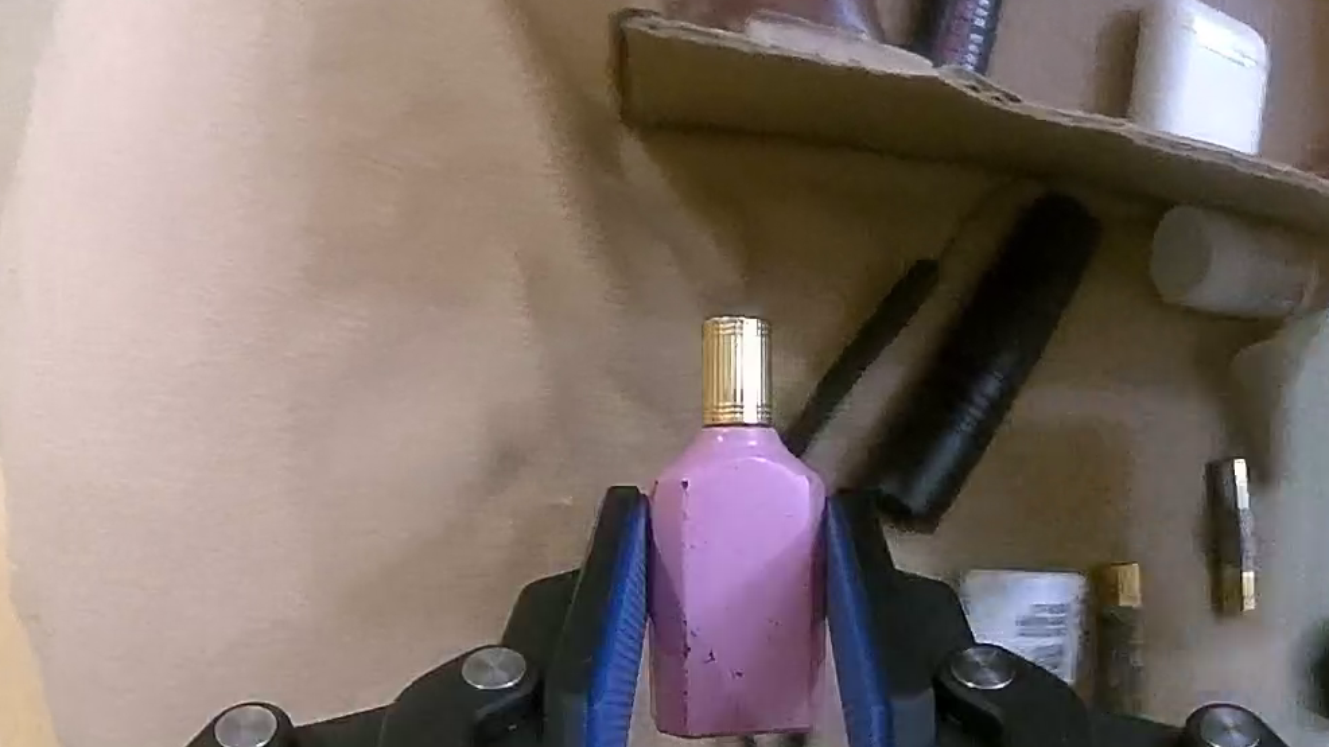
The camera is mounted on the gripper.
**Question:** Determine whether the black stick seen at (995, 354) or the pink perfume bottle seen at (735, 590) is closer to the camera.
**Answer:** pink perfume bottle

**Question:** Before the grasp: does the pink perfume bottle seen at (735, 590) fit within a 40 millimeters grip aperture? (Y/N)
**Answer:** Y

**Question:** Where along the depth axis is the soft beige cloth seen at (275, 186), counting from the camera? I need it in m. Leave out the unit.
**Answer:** 0.165

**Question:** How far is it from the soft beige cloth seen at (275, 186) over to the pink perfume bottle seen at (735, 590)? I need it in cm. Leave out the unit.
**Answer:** 13.5

